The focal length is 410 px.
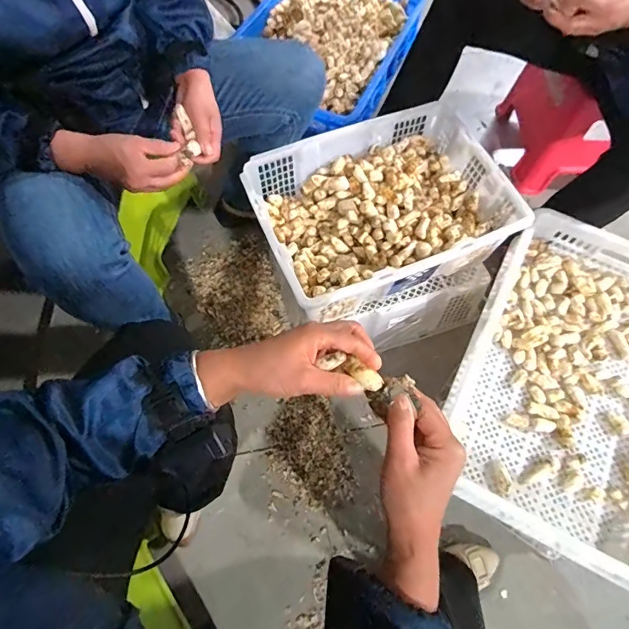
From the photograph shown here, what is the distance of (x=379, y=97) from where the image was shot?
1.061 metres

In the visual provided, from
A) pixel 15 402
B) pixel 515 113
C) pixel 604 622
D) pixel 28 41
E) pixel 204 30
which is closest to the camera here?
pixel 15 402

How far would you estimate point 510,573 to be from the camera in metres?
0.819

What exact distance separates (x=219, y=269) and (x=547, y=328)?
782mm

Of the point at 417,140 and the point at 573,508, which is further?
the point at 417,140

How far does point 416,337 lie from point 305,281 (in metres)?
0.385

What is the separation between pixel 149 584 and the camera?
0.720 m

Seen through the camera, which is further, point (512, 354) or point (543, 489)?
point (512, 354)

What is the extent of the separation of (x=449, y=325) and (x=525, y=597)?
1.885 ft

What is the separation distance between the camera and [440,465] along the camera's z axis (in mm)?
339

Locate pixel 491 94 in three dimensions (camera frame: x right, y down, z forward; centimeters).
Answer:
(61.0, -76.0, 141.4)

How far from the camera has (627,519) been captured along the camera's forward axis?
27.72 inches

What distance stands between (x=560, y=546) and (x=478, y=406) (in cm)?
24.6

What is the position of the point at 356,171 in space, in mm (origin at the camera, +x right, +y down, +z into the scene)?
(87, -297, 848)

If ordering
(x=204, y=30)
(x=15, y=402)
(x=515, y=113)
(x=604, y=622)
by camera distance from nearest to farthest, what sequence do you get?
1. (x=15, y=402)
2. (x=204, y=30)
3. (x=604, y=622)
4. (x=515, y=113)

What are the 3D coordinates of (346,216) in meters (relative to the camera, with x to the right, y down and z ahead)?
(0.065, -0.201, 0.841)

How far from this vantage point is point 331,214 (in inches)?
35.32

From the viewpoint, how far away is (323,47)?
3.405 feet

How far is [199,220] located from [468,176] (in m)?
0.715

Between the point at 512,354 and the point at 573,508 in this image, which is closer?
the point at 573,508

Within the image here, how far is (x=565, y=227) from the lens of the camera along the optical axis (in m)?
0.867

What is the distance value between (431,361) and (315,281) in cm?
42.7

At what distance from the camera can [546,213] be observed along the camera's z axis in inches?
33.91
